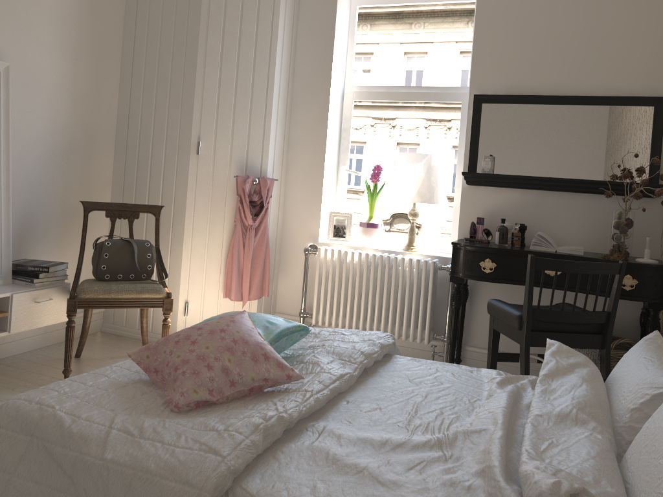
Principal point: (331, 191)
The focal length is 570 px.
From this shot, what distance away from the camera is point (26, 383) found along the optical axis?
2.82 meters

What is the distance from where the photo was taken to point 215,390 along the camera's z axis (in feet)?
4.77

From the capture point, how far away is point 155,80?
3725 millimetres

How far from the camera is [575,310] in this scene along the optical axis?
275 centimetres

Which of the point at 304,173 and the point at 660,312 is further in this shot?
the point at 304,173

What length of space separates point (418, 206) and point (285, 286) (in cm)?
110

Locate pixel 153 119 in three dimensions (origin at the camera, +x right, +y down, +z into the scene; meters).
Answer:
(-1.16, -0.47, 3.73)

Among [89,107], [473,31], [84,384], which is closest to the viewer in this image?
[84,384]

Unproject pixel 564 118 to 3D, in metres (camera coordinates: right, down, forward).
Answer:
(1.39, -0.43, 3.40)

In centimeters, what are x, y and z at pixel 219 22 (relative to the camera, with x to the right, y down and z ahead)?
(-72, -108, 365)

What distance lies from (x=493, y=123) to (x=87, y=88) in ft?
8.35

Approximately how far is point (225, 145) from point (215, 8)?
0.88 m

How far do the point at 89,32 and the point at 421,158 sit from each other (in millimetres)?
2236

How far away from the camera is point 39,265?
9.91ft

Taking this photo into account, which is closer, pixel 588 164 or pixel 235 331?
pixel 235 331

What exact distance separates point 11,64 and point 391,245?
8.51 feet

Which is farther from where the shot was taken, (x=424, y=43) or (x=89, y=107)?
(x=424, y=43)

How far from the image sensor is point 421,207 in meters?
3.97

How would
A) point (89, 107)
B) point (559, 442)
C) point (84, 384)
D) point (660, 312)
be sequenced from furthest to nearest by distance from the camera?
point (89, 107) > point (660, 312) > point (84, 384) > point (559, 442)

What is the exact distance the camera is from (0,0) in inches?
118

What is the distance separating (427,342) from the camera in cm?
352

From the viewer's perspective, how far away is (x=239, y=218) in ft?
12.1

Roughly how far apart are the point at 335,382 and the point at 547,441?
580 millimetres
